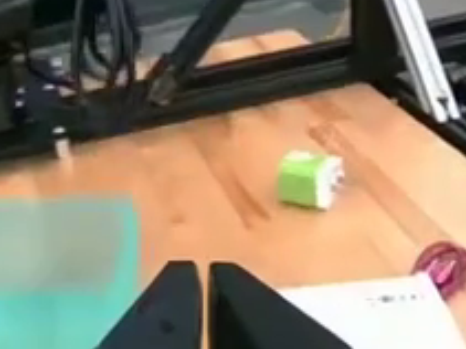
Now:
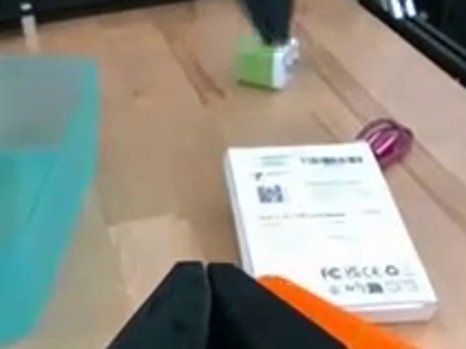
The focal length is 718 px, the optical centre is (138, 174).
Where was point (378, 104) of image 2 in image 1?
[431, 221]
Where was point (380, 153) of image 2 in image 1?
[442, 282]
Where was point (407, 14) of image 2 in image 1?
[450, 116]
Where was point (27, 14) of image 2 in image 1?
[61, 137]
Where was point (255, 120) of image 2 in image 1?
[303, 246]
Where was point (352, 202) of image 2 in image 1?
[418, 347]
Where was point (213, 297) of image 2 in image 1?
on the gripper
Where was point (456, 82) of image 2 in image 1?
out of view
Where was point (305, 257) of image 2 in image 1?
out of view
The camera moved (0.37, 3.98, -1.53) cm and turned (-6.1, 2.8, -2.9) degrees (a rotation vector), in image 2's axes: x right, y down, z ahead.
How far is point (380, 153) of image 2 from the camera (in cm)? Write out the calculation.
In image 1: (442, 282)
Lens distortion: small
Without the rotation = (442, 282) rotated by (6.1, -2.8, 2.9) degrees = (395, 217)
Disparity in y = 217 - 153 = 64 px
Pixels from centre = 217 - 174 = 43 px
Depth = (focal length * move down - pixels from centre * move ahead) / disparity = (718 * 3.98 - 43 * (-1.53)) / 64 = (2857.64 - (-65.79)) / 64 = 2923.43 / 64 = 45.7 cm
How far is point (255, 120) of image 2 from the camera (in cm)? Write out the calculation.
In image 1: (303, 246)
Lens distortion: small
Without the rotation = (303, 246) rotated by (6.1, -2.8, 2.9) degrees = (264, 176)
Disparity in y = 176 - 120 = 56 px
Pixels from centre = 176 - 174 = 2 px
Depth = (focal length * move down - pixels from centre * move ahead) / disparity = (718 * 3.98 - 2 * (-1.53)) / 56 = (2857.64 - (-3.06)) / 56 = 2860.7 / 56 = 51.1 cm
